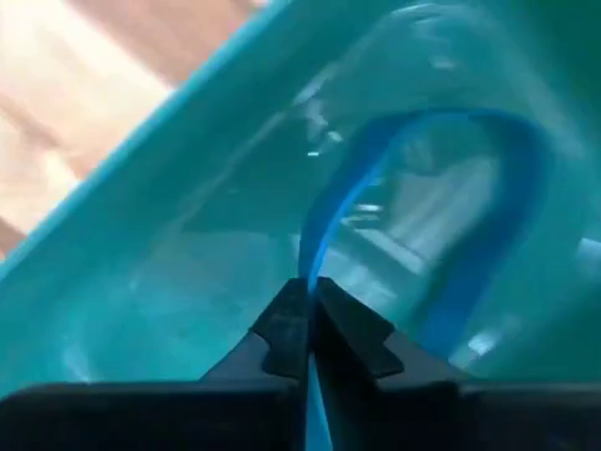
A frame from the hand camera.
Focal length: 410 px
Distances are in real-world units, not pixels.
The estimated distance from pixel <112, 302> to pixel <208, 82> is 0.102 meters.
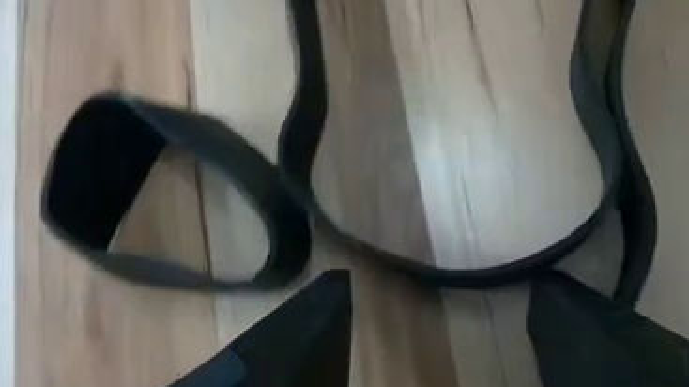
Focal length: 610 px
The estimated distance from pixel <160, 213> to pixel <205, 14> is 0.047 meters.
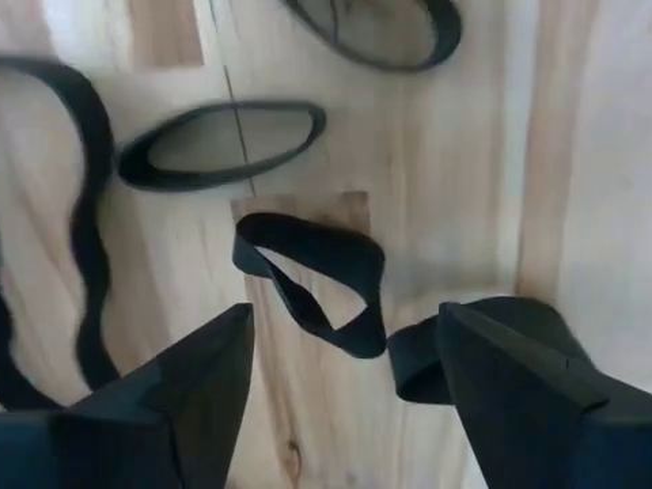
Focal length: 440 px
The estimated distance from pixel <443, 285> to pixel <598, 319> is 0.051 meters.
